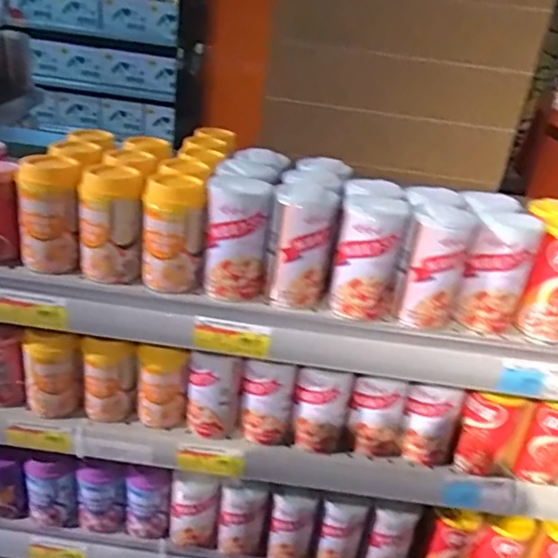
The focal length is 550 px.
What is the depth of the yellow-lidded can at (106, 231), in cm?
59.3
